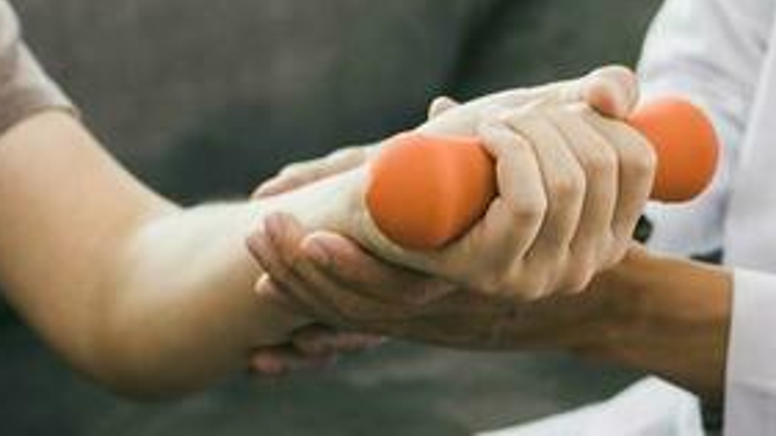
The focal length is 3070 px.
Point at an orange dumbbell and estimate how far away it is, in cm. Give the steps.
Pixel: (468, 175)
Endpoints: (365, 200), (713, 142)
Apparent size = √((713 - 365)² + (200 - 142)²) = 353 px
True size ≈ 17.0 cm
Depth = focal length × true size / apparent size = 3070 × 17.0 / 353 = 147.8 cm
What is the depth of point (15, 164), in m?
1.908
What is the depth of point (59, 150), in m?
1.927
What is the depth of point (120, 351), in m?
1.927
